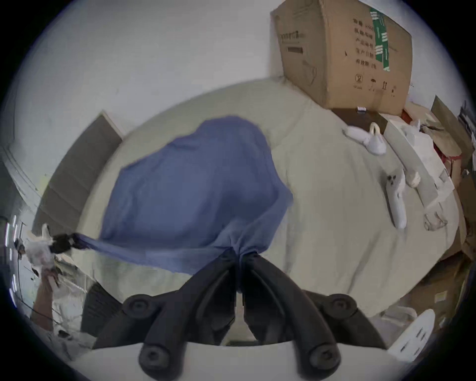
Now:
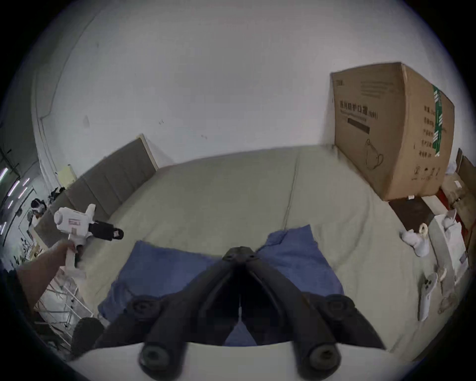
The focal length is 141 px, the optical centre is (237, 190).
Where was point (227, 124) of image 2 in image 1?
[175, 76]
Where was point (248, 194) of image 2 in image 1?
[192, 124]
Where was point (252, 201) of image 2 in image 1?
[194, 127]
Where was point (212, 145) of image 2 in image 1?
[166, 99]
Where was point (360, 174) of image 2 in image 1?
[302, 92]
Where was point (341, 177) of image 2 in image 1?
[280, 95]
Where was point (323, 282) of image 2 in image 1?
[246, 166]
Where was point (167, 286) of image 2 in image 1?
[129, 209]
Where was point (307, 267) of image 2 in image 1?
[230, 157]
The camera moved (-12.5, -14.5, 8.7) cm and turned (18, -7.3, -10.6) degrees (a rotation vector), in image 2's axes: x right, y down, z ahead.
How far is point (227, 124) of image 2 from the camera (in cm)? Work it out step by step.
Same point in image 1: (175, 76)
Lens distortion: too large to triangulate
Depth by eye ≈ 90.1 cm
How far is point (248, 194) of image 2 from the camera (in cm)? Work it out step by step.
Same point in image 1: (192, 124)
Lens distortion: too large to triangulate
Depth by eye ≈ 55.8 cm
